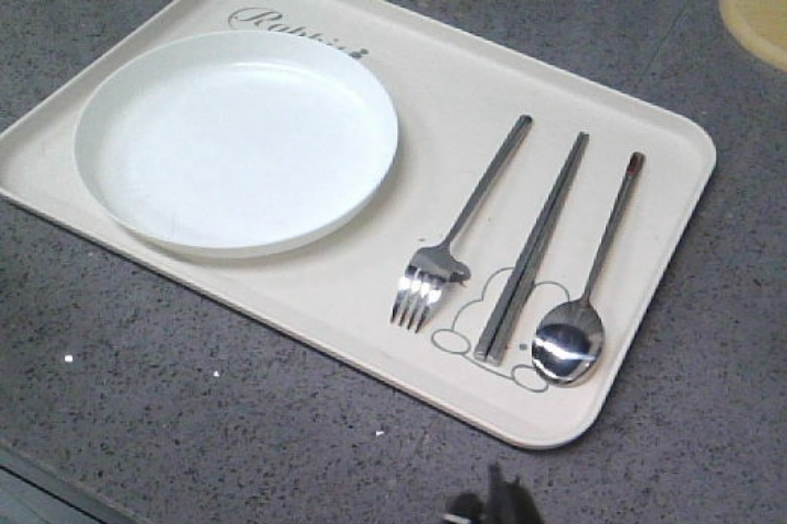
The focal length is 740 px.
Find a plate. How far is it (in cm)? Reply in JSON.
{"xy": [236, 142], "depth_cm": 45.4}
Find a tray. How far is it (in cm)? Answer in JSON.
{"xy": [458, 86], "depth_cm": 50.2}
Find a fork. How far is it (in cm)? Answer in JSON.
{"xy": [434, 268], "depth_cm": 41.0}
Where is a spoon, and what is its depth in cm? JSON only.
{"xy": [568, 339], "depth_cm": 39.3}
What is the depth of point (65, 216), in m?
0.417
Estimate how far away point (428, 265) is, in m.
0.410
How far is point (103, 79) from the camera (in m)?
0.475
